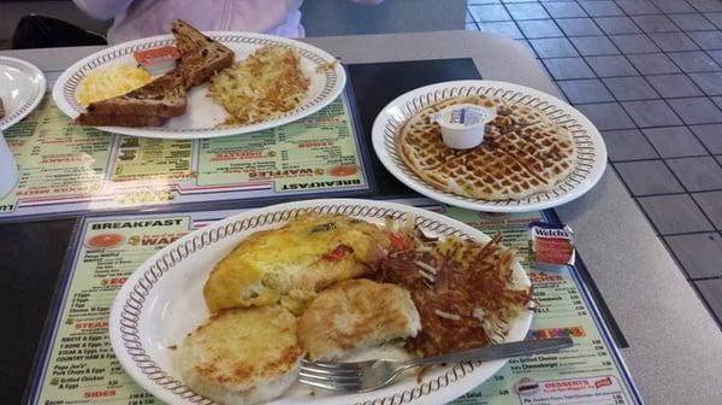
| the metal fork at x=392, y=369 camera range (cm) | 73.1 |
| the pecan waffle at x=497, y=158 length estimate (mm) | 165 |
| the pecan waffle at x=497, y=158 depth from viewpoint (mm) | 936 |
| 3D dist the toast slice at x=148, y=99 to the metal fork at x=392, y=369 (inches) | 15.9 |
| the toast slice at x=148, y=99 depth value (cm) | 98.1 |
